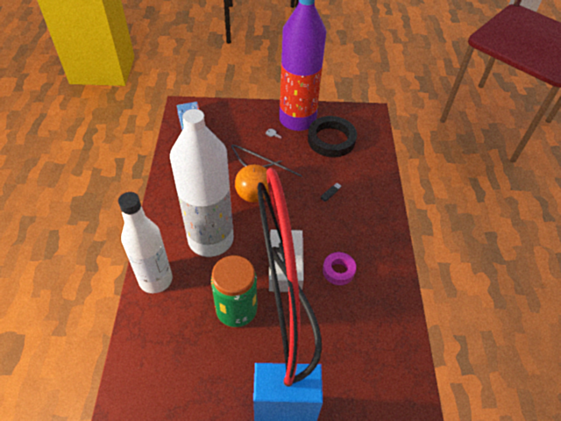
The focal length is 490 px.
- For this image, is the camera closer to the jar at column 235, row 290 or not, when compared with the bottle at column 301, row 66? Answer yes or no.
- yes
- Which is the far one, the spot at column 254, row 201 or the spot at column 134, row 180? Reply in plain English.
- Of the spot at column 254, row 201 and the spot at column 134, row 180, the more distant from the viewpoint is the spot at column 134, row 180.
- Report the depth value at the spot at column 210, row 398. Give it in centimeters. Reply in plain English.
- Relative to the camera, the spot at column 210, row 398 sits at a depth of 77.3 centimeters.
- Under 60 centimeters from the camera, the spot at column 315, row 116? Answer yes or no.
- no
- Tell me how far into the scene the spot at column 281, row 109 sits, measured from the camera. Give it in centimeters. Reply in plain English.
- The camera is separated from the spot at column 281, row 109 by 112.9 centimeters.
- Range to the spot at column 533, row 268 (centimeters)? Reply in plain English.
- Relative to the camera, the spot at column 533, row 268 sits at a depth of 193.1 centimeters.
- Compute the depth of the spot at column 479, row 324 in camera coordinates. Give it in centimeters. Reply in plain English.
- From the lens, the spot at column 479, row 324 is about 178.1 centimeters away.
- How far is the jar at column 235, row 290 located from the spot at column 254, row 201 (centimeters)? Reply in plain English.
- The jar at column 235, row 290 and the spot at column 254, row 201 sit about 27.8 centimeters from each other.
